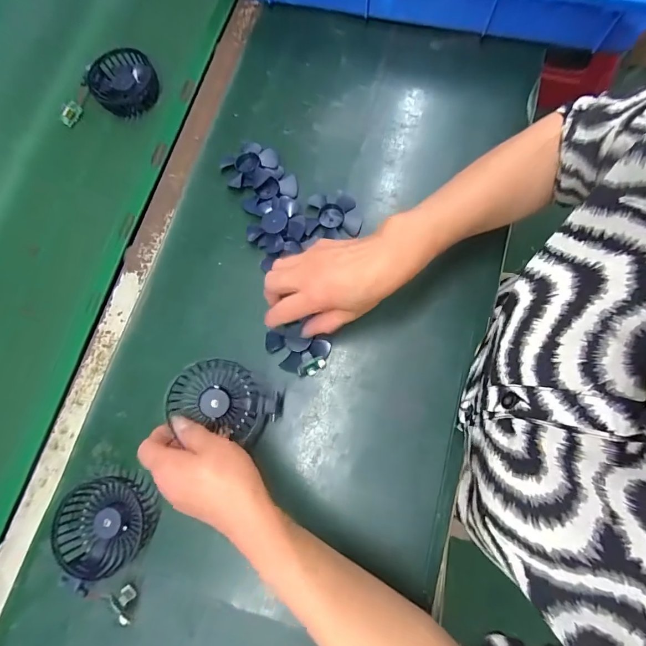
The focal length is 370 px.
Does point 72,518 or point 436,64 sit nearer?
point 72,518

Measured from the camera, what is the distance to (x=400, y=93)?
0.482 meters

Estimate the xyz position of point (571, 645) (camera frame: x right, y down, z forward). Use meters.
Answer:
(0.129, 0.167, 0.190)

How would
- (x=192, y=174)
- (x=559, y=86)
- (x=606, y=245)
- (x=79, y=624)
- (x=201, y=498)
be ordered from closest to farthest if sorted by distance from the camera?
(x=606, y=245)
(x=201, y=498)
(x=79, y=624)
(x=192, y=174)
(x=559, y=86)

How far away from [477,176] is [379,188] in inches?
5.20

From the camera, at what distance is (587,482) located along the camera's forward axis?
20.5 cm

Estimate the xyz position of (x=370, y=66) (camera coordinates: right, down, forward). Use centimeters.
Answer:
(6.4, -34.6, 49.5)

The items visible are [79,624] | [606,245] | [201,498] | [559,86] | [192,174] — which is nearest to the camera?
[606,245]

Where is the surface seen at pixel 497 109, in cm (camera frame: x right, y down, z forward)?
(23.3, -28.3, 48.8)

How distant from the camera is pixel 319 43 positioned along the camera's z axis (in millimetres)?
514

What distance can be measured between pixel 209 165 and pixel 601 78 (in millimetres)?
1122

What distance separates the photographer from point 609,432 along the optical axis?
0.701 ft

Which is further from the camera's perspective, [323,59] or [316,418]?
[323,59]

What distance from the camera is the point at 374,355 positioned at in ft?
1.349

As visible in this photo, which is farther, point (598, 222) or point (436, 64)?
point (436, 64)

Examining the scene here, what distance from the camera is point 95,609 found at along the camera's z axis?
13.93 inches

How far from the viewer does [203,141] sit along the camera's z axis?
18.85 inches

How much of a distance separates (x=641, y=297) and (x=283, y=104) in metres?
0.452

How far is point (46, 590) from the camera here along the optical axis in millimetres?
359

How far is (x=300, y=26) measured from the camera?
52.4 centimetres

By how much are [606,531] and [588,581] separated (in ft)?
0.104

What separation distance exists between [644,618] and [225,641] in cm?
35.0

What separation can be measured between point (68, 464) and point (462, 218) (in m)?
0.473
